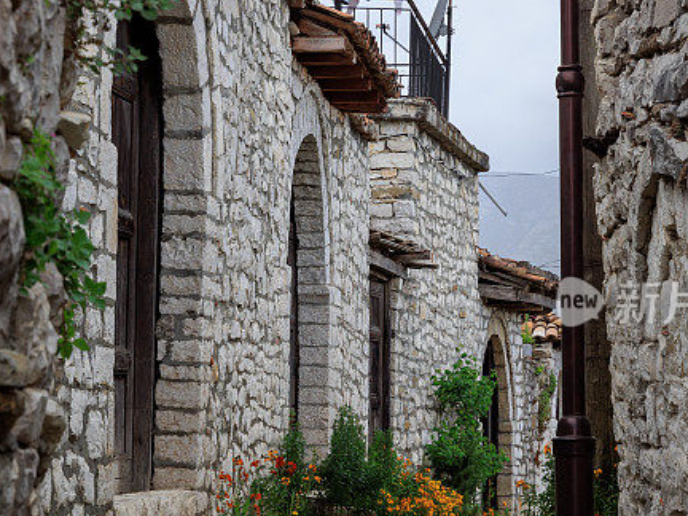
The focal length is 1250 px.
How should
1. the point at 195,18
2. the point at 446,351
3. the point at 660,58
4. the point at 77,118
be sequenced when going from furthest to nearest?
the point at 446,351
the point at 195,18
the point at 660,58
the point at 77,118

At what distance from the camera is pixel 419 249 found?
13.1 m

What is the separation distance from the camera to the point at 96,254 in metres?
5.35

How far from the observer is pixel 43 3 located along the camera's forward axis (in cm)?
244

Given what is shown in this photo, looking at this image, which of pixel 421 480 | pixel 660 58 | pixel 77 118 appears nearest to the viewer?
pixel 77 118

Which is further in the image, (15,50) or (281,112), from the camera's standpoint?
(281,112)

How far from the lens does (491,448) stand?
13.6 m

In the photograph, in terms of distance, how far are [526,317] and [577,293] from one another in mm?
13632

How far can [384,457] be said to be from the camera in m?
10.8

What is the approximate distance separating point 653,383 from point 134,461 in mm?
3236

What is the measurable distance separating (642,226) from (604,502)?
343cm

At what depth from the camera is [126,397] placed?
6.71 m

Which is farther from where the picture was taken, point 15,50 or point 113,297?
point 113,297

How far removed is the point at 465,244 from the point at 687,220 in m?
11.4

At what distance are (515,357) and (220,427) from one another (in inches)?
417

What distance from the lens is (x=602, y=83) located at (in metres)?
4.99

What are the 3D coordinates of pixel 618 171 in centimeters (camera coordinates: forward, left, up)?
(475, -102, 32)

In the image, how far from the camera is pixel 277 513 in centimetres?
856

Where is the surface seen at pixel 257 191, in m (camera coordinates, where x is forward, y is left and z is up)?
(8.40, 0.59, 0.44)

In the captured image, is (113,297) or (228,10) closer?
(113,297)

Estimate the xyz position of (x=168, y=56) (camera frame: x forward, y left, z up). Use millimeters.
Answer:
(6870, 970, 1109)

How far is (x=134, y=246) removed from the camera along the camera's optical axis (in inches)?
266

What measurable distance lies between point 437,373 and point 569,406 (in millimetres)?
9584
